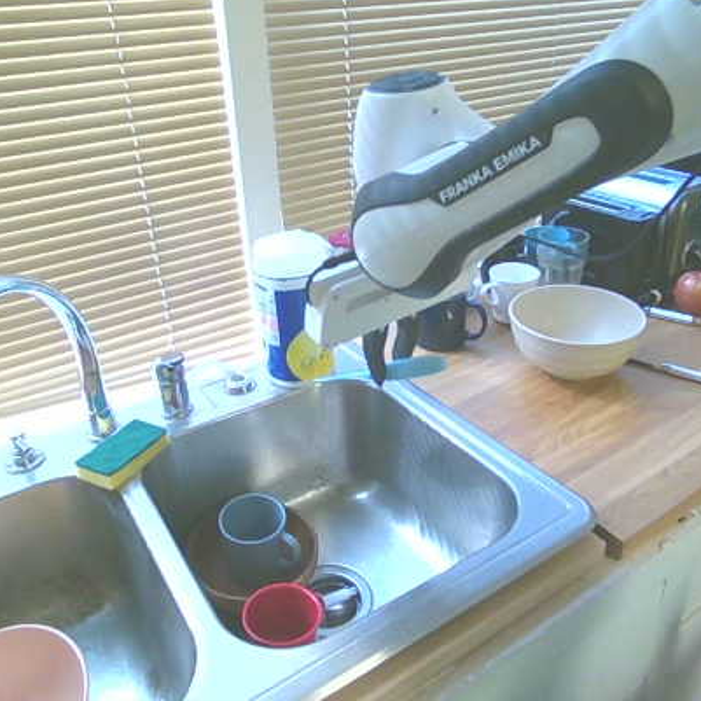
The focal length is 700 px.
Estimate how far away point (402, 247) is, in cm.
50.5
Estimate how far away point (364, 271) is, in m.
0.676
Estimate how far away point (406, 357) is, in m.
0.780
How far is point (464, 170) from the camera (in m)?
0.462
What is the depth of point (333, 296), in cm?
66.1
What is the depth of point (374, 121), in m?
0.586
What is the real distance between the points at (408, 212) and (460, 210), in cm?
4.1
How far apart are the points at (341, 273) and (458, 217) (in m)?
0.213
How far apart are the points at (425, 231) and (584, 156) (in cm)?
12.2
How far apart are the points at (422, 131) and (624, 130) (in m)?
0.210
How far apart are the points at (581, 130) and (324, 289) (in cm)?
31.0
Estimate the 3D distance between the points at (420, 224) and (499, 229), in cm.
5.7
